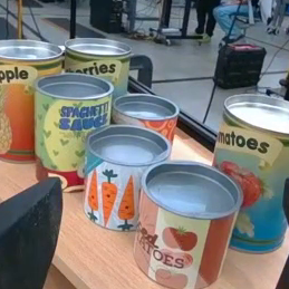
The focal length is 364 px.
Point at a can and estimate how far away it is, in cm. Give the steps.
Position in the image: (172, 193)
Opposite edges: (139, 220), (231, 231)
Apparent size = √((231 − 139)² + (231 − 220)²) = 93 px
Actual size ≈ 5.7 cm
Depth = focal length × actual size / apparent size = 364 × 5.7 / 93 = 22.3 cm
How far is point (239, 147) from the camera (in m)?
0.28
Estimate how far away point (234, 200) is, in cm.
23.2
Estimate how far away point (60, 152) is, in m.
0.29
